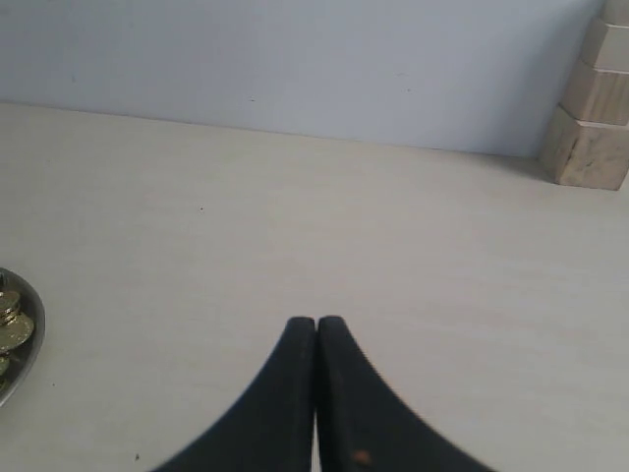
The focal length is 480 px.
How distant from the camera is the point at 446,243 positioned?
1.535 feet

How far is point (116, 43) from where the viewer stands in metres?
0.60

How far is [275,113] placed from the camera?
24.93 inches

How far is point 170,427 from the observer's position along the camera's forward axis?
28.8 cm

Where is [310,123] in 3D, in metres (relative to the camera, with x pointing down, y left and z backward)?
(-0.122, 0.004, -0.637)

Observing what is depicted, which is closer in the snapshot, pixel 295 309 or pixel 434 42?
pixel 295 309

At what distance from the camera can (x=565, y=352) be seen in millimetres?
362

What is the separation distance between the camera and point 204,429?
28.8 centimetres

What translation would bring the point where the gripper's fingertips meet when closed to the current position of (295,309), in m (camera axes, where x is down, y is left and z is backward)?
(0.039, 0.015, -0.257)

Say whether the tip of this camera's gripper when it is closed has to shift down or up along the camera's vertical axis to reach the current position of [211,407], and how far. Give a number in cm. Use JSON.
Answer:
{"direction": "down", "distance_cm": 8.4}

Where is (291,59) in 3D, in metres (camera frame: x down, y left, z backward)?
(-0.190, 0.026, -0.590)

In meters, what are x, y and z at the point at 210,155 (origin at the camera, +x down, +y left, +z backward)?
(-0.073, 0.123, -0.583)

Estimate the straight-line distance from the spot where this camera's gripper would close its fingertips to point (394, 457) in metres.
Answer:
0.06

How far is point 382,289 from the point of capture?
404 mm

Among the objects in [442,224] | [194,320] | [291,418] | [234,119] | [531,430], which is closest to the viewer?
[291,418]

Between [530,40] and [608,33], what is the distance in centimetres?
7.8

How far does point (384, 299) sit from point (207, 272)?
148 millimetres

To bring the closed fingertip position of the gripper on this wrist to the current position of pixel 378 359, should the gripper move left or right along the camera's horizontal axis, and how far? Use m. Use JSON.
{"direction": "right", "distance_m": 0.045}

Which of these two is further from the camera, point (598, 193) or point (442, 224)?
point (598, 193)

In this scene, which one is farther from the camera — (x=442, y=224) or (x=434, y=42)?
(x=434, y=42)

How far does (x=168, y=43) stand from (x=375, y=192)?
313mm

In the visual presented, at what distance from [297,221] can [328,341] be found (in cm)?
38.0

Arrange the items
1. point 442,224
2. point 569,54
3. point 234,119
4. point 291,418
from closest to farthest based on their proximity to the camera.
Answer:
point 291,418, point 442,224, point 569,54, point 234,119

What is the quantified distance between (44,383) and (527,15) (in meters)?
0.57

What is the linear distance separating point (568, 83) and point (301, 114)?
12.70 inches

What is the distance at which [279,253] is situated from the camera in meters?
0.43

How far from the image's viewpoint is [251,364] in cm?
33.0
